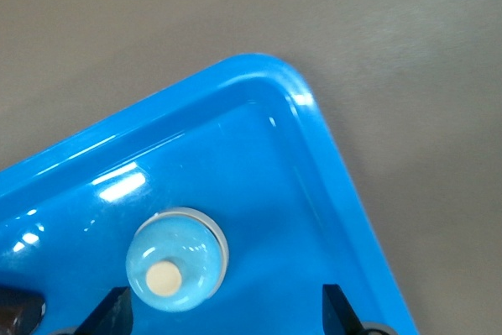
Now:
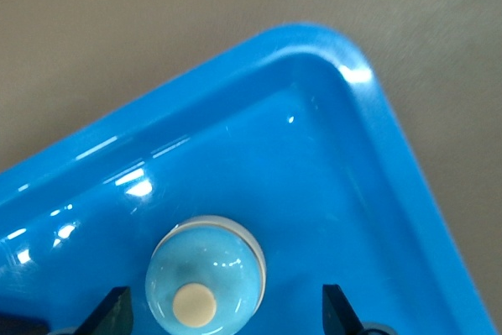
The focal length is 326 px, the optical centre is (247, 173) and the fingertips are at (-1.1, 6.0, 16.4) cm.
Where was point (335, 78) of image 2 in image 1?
[284, 100]
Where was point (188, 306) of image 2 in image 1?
[159, 279]
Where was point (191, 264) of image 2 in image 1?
[163, 246]
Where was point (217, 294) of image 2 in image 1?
[183, 271]
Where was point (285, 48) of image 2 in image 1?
[244, 73]
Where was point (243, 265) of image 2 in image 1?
[206, 249]
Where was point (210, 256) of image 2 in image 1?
[179, 240]
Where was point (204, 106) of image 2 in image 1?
[179, 117]
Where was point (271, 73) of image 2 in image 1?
[235, 91]
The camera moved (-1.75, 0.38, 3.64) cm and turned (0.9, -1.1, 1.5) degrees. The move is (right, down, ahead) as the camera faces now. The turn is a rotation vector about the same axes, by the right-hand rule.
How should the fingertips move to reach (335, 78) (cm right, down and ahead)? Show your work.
In image 1: (284, 100)
Lens distortion: small
Without the rotation = (284, 100) rotated by (-0.9, 1.1, -1.5) degrees = (288, 104)
Shift in x = 288 - 335 = -47 px
Pixels from centre = 288 - 247 = 41 px
Depth = (focal length * move right - pixels from centre * move ahead) / shift = (326 * (-1.75) - 41 * 3.64) / (-47) = (-570.5 - 149.24) / (-47) = -719.74 / (-47) = 15.3 cm
Right of the camera = (x - centre x) * depth / focal length = (335 - 247) * 15.3 / 326 = 4.1 cm
Down from the camera = (y - centre y) * depth / focal length = (78 - 173) * 15.3 / 326 = -4.5 cm
Offset = (right, down, depth) - fingertips = (4.1, -4.5, 15.3) - (-1.1, 6.0, 16.4) = (5.2, -10.5, -1.1) cm
If I closed now, would that point be between the fingertips? no
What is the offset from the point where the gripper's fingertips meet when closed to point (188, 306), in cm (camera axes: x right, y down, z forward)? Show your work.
In image 1: (159, 279)
Lens distortion: small
Without the rotation = (159, 279) rotated by (-0.9, 1.1, -1.5) degrees = (168, 286)
Shift in x = 168 - 188 = -20 px
Pixels from centre = 168 - 247 = -79 px
Depth = (focal length * move right - pixels from centre * move ahead) / shift = (326 * (-1.75) - (-79) * 3.64) / (-20) = (-570.5 - (-287.56)) / (-20) = -282.94 / (-20) = 14.1 cm
Right of the camera = (x - centre x) * depth / focal length = (188 - 247) * 14.1 / 326 = -2.6 cm
Down from the camera = (y - centre y) * depth / focal length = (306 - 173) * 14.1 / 326 = 5.8 cm
Offset = (right, down, depth) - fingertips = (-2.6, 5.8, 14.1) - (-1.1, 6.0, 16.4) = (-1.5, -0.2, -2.3) cm
If I closed now, would that point be between the fingertips? yes
